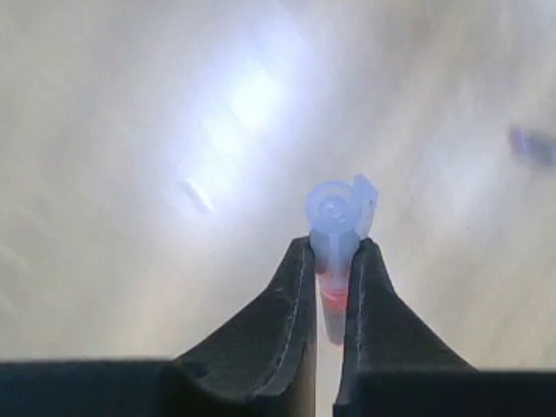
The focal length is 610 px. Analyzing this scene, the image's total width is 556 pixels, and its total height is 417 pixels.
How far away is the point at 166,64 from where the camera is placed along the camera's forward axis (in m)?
0.42

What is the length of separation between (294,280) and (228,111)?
0.32 meters

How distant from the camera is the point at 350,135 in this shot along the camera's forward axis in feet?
1.35

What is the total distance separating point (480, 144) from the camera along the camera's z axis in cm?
40.1

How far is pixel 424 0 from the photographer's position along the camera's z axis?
378 mm

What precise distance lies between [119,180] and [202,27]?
0.12 metres

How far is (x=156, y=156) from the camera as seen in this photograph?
0.44 meters

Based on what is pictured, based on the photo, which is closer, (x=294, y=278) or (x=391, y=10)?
(x=294, y=278)

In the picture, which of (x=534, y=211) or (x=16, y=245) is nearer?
(x=534, y=211)

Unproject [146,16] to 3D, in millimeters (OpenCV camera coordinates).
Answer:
(-85, -126, 408)

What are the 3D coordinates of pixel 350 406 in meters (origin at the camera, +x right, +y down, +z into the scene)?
(0.004, 0.011, 0.033)

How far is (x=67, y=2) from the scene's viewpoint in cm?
41.3

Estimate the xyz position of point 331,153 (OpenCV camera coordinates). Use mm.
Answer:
(37, -38, 418)

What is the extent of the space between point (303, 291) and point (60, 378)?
7.4 cm

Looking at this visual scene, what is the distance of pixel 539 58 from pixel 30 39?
1.108 ft

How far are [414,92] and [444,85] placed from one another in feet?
0.07

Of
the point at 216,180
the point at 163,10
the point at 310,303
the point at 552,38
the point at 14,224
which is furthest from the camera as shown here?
the point at 14,224

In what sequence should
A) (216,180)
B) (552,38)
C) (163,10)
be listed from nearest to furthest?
(552,38) < (163,10) < (216,180)

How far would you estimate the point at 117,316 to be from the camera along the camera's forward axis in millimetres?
480

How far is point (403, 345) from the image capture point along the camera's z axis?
0.08 m

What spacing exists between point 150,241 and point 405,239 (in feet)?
0.60

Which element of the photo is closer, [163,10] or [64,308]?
[163,10]

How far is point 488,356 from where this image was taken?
448 mm
